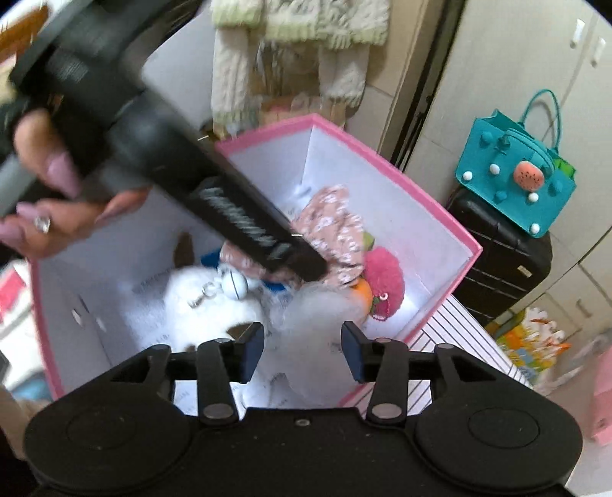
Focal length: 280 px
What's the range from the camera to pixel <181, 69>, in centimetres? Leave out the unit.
102.3

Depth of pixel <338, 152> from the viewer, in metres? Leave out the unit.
0.265

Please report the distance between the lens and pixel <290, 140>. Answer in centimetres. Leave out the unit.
26.9

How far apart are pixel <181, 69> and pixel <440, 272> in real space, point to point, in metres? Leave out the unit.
1.400

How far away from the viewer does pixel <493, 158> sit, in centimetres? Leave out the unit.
54.2

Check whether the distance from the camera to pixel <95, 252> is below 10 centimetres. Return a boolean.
False

